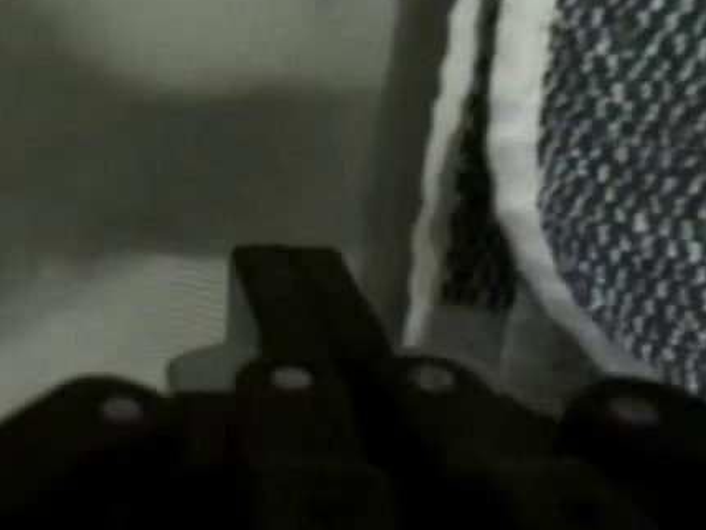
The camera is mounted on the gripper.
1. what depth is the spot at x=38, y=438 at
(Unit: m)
0.113 meters, roughly.
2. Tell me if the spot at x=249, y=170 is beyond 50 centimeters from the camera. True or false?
False
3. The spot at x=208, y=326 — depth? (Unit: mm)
The spot at x=208, y=326 sits about 219 millimeters away.
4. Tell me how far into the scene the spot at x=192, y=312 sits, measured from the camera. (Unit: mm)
218 millimeters from the camera.
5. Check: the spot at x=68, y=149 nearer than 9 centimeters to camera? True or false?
False
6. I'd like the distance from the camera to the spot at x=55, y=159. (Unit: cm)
Somewhere near 20.5 centimeters.
